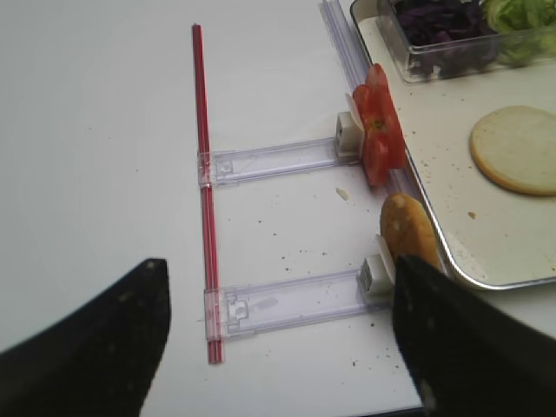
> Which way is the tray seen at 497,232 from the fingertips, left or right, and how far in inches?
Right: 7.1 in
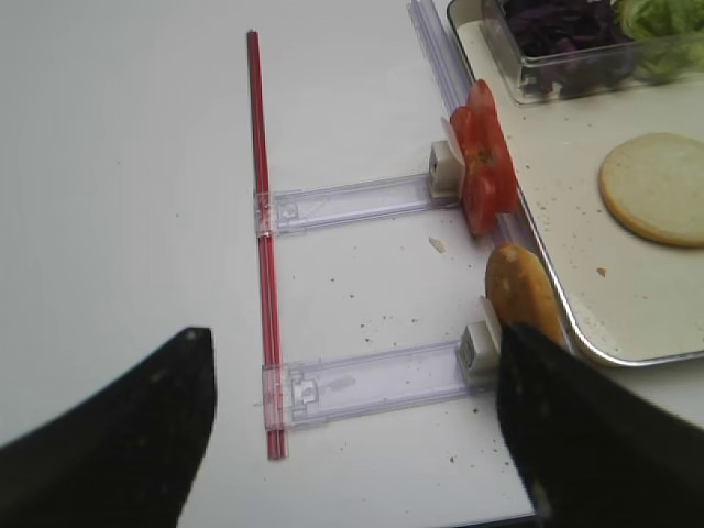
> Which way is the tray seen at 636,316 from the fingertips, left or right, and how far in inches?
Right: 7.1 in
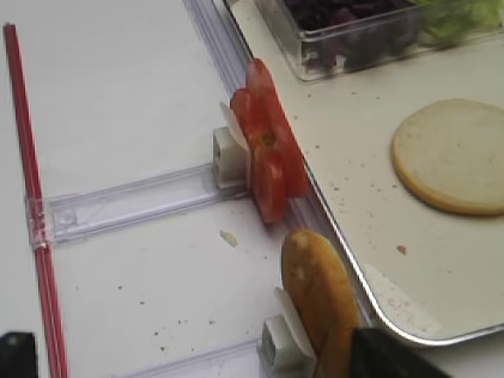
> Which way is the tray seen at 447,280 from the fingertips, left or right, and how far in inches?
Right: 6.2 in
